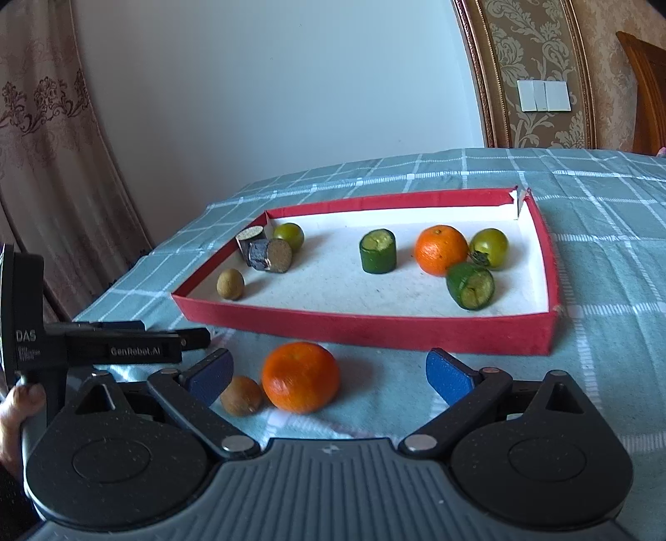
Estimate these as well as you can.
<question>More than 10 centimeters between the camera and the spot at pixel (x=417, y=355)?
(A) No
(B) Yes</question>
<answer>B</answer>
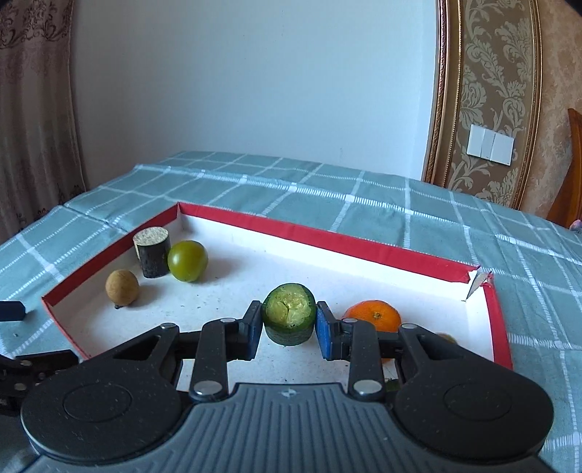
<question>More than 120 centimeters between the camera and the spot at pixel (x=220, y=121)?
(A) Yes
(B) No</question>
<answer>B</answer>
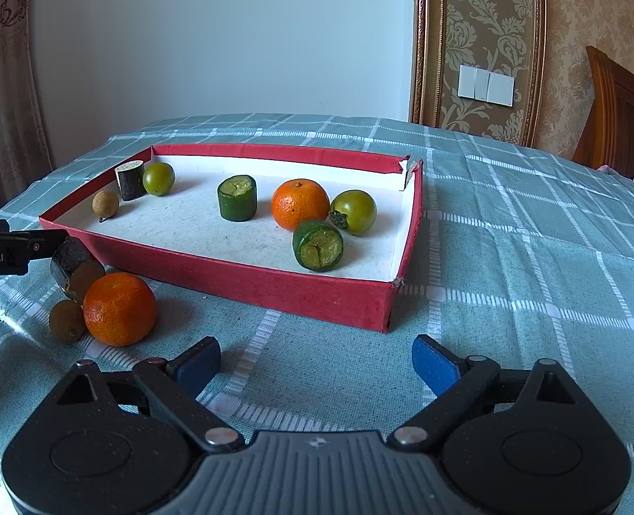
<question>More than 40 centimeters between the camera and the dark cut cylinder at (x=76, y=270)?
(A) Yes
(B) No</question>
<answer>B</answer>
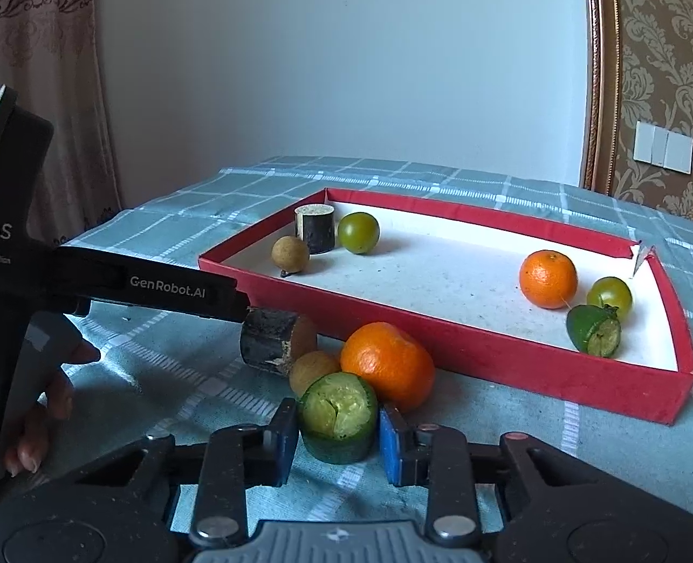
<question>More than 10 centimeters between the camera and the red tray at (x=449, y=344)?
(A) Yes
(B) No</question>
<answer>A</answer>
